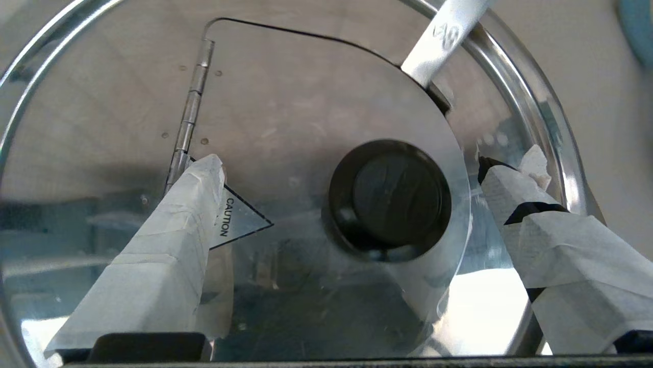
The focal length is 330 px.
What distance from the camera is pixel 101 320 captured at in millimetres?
62

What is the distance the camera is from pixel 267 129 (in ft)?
0.452

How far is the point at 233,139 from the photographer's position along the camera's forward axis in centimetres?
13.5

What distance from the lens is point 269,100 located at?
0.457 ft

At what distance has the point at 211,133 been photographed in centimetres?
13.4

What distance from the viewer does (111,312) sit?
64mm

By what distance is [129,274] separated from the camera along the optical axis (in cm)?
7.2

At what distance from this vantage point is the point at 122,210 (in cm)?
12.3
